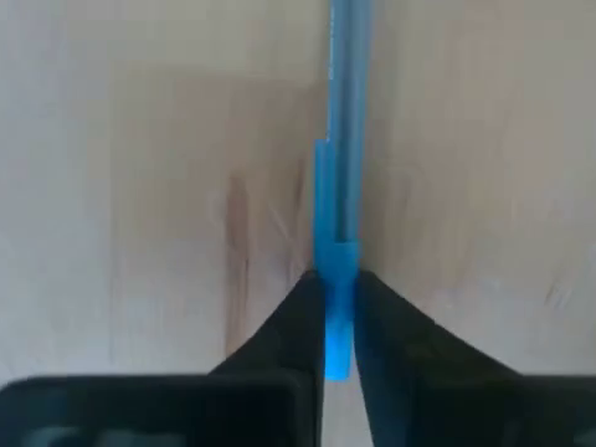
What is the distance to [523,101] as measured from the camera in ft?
0.29

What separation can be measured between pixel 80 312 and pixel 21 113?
0.05 metres

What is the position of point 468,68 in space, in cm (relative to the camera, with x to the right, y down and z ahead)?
(3.7, -3.4, 8.6)

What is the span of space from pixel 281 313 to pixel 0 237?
0.251ft

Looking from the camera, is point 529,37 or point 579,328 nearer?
point 529,37

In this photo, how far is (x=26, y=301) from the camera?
10.6cm

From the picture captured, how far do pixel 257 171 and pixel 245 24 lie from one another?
32 mm

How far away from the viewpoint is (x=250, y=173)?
0.309 feet

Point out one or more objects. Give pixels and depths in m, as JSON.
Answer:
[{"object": "pen", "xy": [345, 113], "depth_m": 0.089}]

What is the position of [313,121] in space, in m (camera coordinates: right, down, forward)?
(0.004, -0.023, 0.090)

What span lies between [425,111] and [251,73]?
0.129 ft

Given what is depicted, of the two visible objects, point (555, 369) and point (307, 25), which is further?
point (555, 369)

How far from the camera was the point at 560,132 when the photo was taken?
3.53 inches

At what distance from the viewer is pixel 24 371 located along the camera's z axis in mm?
112

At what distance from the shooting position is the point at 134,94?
90mm

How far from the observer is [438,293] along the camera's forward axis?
102 millimetres

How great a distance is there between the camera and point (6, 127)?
0.09 metres
